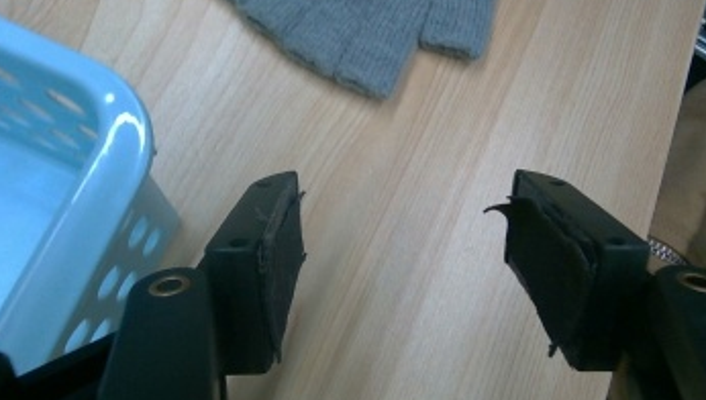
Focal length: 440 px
**Question:** How far does the spot at (127, 284) lie from the point of view of this shot? (Unit: centimeters)
**Answer:** About 13.6 centimeters from the camera.

**Question:** Now determine: the spot at (192, 235) or the basket wall at (96, 174), which is farther from the camera?
**Answer:** The spot at (192, 235) is further.

**Question:** Does the spot at (545, 66) sit beyond the 9 centimeters mark from the camera?
**Answer:** Yes

**Question:** What's the straight distance from the basket wall at (96, 174) over to the spot at (58, 45)? (Unit: centimeters)
**Answer:** Looks like 2.7 centimeters.

**Question:** Estimate the distance from the camera to the spot at (519, 203). (Unit: centimeters)
**Answer:** Roughly 9.9 centimeters.

**Question:** how far away is the spot at (517, 286) from the camera in this shot
(Unit: centimeters)
**Answer:** Depth: 17.5 centimeters.

**Question:** What distance is there between the spot at (192, 235) and the spot at (127, 284)? (Unit: centimeters)
**Answer:** Best guess: 3.1 centimeters.

